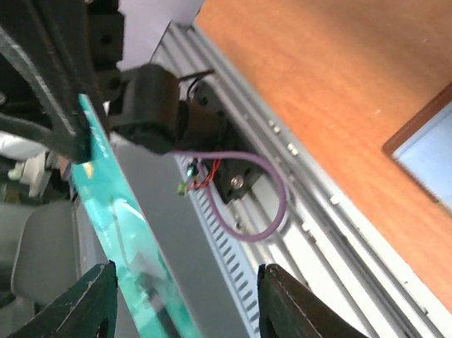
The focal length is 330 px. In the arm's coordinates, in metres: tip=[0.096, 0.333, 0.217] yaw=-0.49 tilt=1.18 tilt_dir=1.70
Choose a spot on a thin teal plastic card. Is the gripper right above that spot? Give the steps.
Thin teal plastic card: at (171, 337)
Spot straight below the gripper: (186, 280)
Offset right in the picture ≈ -0.002 m
Offset up in the picture ≈ -0.015 m
Picture right, in the arm's axes = (cos(yaw), sin(yaw)) = (cos(-0.49), sin(-0.49)) = (0.882, -0.471)
Picture up, in the arm's axes = (-sin(yaw), cos(yaw)) = (0.471, 0.882)
Move = offset right × picture right + offset up × picture up = -0.002 × (0.882, -0.471) + (-0.015) × (0.471, 0.882) = (-0.009, -0.012) m
Target = tip + move = (0.096, 0.333) + (-0.009, -0.012) = (0.087, 0.321) m
Distance to move = √((-0.009)² + (-0.012)²) = 0.015 m
Lined up (within 0.02 m)? 0.015 < 0.02, so yes
